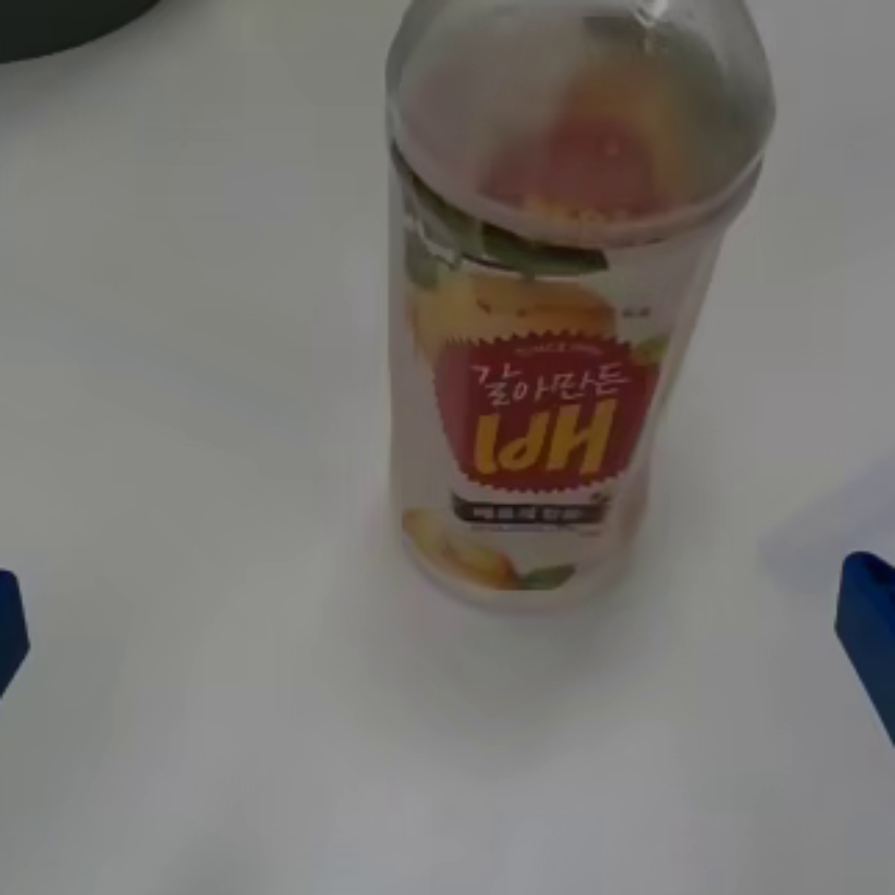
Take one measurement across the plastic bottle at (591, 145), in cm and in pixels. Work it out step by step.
Actual size ≈ 6.1 cm
Edges: (392, 145), (763, 145)
Size in pixels = 763 - 392 = 371 px
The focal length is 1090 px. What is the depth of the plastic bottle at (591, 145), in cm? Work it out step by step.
Distance = focal length × actual size / size in pixels = 1090 × 6.1 / 371 = 17.9 cm
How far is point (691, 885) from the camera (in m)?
0.24
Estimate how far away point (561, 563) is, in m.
0.27
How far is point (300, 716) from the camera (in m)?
0.27
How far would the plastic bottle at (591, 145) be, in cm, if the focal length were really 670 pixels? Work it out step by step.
Distance = focal length × actual size / size in pixels = 670 × 6.1 / 371 = 11.0 cm
